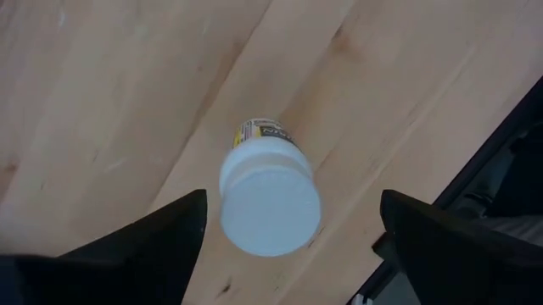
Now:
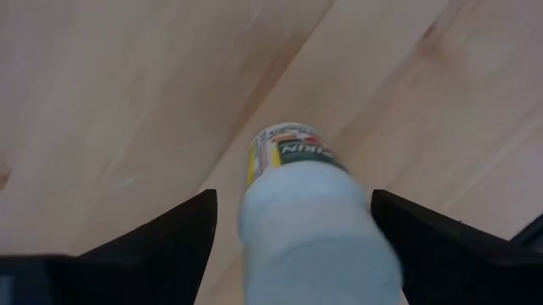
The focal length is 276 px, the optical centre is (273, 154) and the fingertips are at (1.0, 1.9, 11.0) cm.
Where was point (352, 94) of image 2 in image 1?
[288, 83]
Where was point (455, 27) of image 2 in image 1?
[357, 29]
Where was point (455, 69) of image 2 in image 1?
[365, 60]
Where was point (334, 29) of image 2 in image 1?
[268, 34]
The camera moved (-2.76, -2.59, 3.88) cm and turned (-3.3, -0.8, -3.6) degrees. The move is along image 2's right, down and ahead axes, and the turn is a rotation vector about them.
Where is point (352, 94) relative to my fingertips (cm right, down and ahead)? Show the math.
Match in image 1: (288, 83)
Lens distortion: small
Without the rotation = (288, 83) rotated by (3.3, 0.8, 3.6) degrees = (297, 67)
Disparity in x = 297 - 352 = -55 px
Pixels from centre = 297 - 273 = 24 px
Depth = (focal length * move right - pixels from centre * move ahead) / disparity = (276 * (-2.76) - 24 * 3.88) / (-55) = (-761.76 - 93.12) / (-55) = -854.88 / (-55) = 15.5 cm
Right of the camera = (x - centre x) * depth / focal length = (352 - 273) * 15.5 / 276 = 4.4 cm
Down from the camera = (y - centre y) * depth / focal length = (94 - 154) * 15.5 / 276 = -3.4 cm
From the fingertips = (right, down, depth) - fingertips = (4.4, -3.4, 15.5) - (1.0, 1.9, 11.0) = (3.4, -5.3, 4.5) cm
Between the fingers? no
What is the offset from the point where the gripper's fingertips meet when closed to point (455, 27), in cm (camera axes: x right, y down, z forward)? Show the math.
Match in image 1: (357, 29)
Lens distortion: small
Without the rotation = (357, 29) rotated by (3.3, 0.8, 3.6) degrees = (372, 15)
Disparity in x = 372 - 455 = -83 px
Pixels from centre = 372 - 273 = 99 px
Depth = (focal length * move right - pixels from centre * move ahead) / disparity = (276 * (-2.76) - 99 * 3.88) / (-83) = (-761.76 - 384.12) / (-83) = -1145.88 / (-83) = 13.8 cm
Right of the camera ~ 9.2 cm
Down from the camera ~ -6.5 cm
From the fingertips = (right, down, depth) - fingertips = (9.2, -6.5, 13.8) - (1.0, 1.9, 11.0) = (8.2, -8.4, 2.8) cm
Between the fingers? no
